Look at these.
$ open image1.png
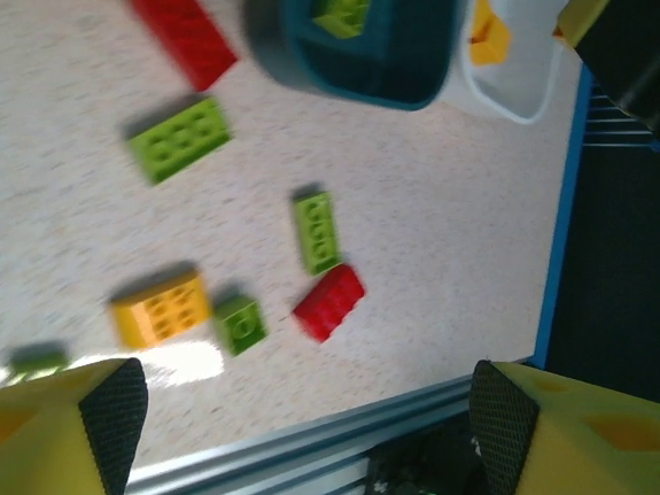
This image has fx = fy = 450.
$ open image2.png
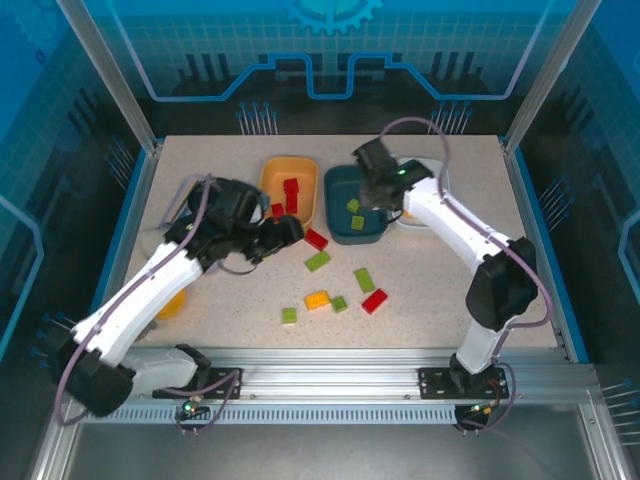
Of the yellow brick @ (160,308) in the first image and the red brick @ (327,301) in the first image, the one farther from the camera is the red brick.
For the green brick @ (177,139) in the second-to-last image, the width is 0.03 m.
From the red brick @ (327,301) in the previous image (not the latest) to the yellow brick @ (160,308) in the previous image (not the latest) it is 0.14 m.
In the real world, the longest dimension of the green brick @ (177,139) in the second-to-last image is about 0.06 m.
